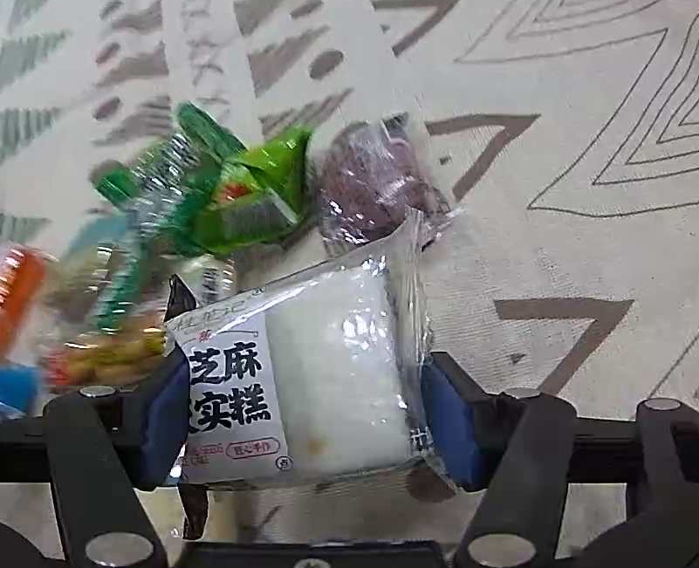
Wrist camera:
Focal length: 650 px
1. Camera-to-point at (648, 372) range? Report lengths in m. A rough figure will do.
0.18 m
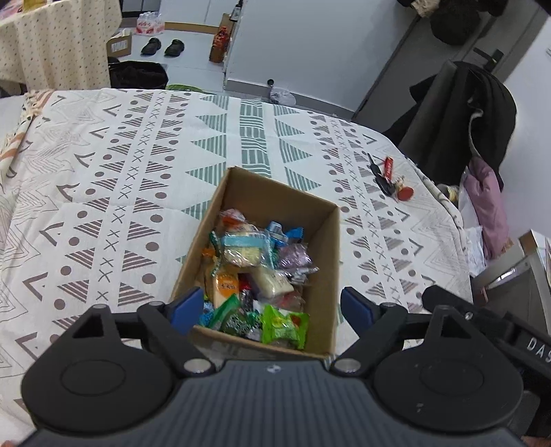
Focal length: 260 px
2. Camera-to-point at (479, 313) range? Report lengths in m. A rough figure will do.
0.11 m
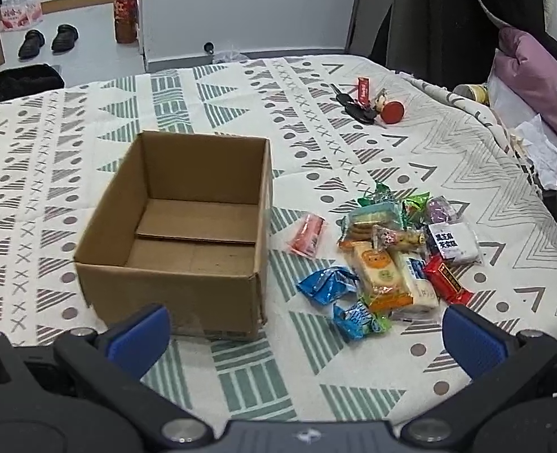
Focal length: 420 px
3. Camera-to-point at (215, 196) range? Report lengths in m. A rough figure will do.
0.51 m
